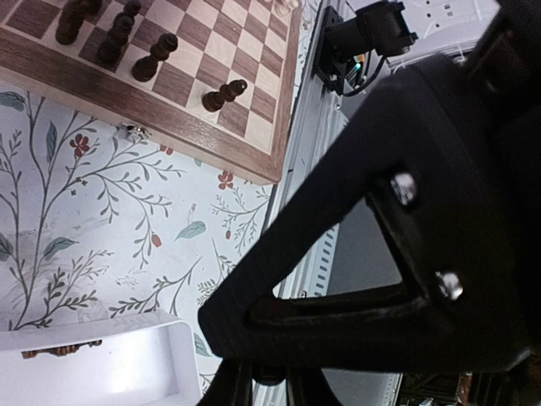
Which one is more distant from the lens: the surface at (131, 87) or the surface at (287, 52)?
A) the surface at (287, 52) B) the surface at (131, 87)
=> A
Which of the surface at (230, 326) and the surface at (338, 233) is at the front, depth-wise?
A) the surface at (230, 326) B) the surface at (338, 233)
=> A
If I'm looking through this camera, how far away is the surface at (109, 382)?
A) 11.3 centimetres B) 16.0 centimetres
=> B
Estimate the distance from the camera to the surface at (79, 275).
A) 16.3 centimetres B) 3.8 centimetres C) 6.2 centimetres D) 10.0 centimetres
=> A
